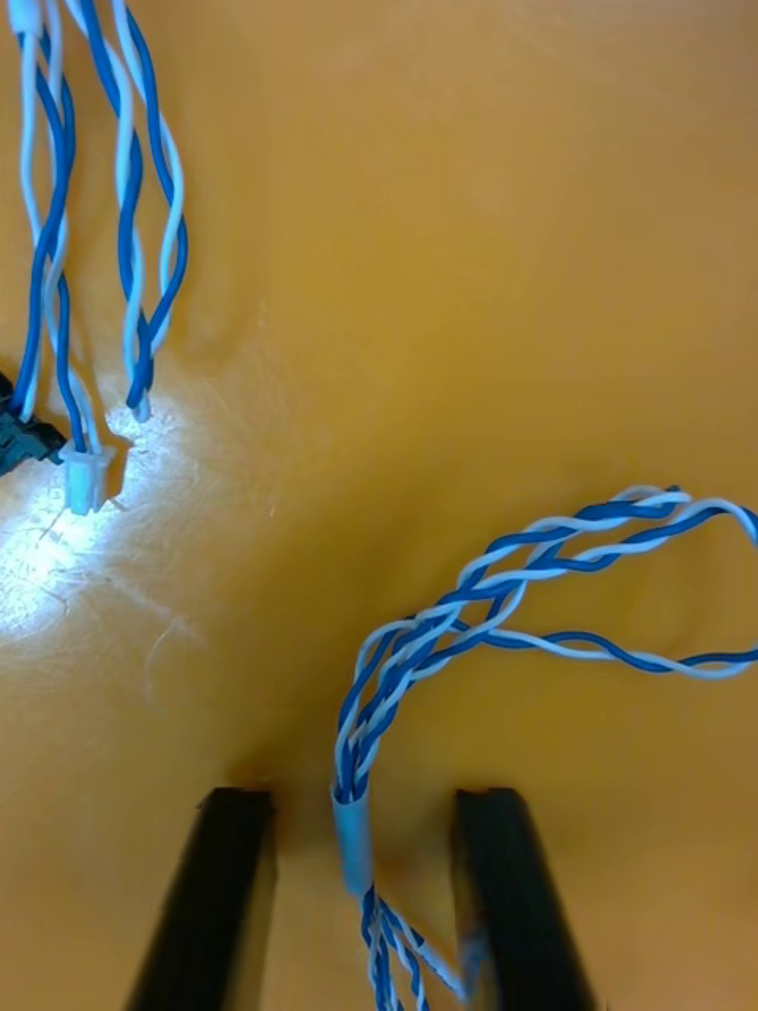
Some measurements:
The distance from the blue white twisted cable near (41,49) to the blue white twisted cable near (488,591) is 7.6 cm.
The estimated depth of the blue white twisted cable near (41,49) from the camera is 6.2 cm.
